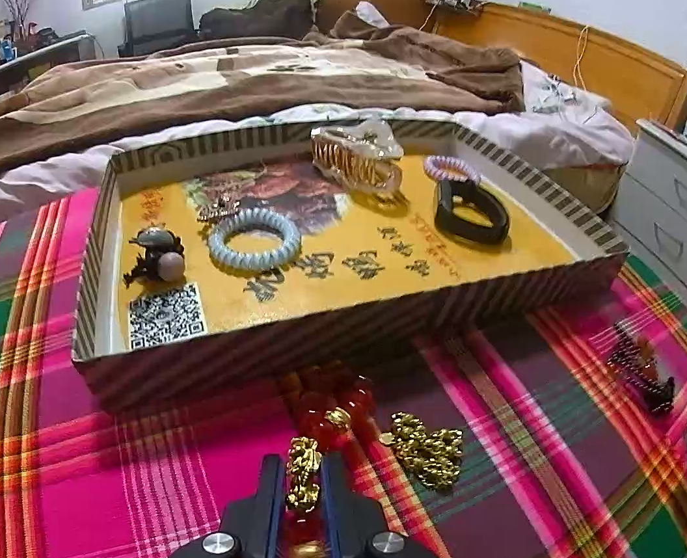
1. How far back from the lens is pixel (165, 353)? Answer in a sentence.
Along the camera's viewing axis, pixel (165, 353) is 5.1 in out.
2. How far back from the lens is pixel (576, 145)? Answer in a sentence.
Along the camera's viewing axis, pixel (576, 145) is 33.3 in out.
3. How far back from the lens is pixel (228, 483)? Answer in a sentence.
Along the camera's viewing axis, pixel (228, 483) is 4.9 in out.
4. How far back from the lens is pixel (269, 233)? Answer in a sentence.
Along the camera's viewing axis, pixel (269, 233) is 9.5 in out.
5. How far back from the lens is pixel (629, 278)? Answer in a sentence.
Along the camera's viewing axis, pixel (629, 278) is 10.4 in out.
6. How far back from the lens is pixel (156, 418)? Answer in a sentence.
Along the camera's viewing axis, pixel (156, 418) is 5.6 in out.
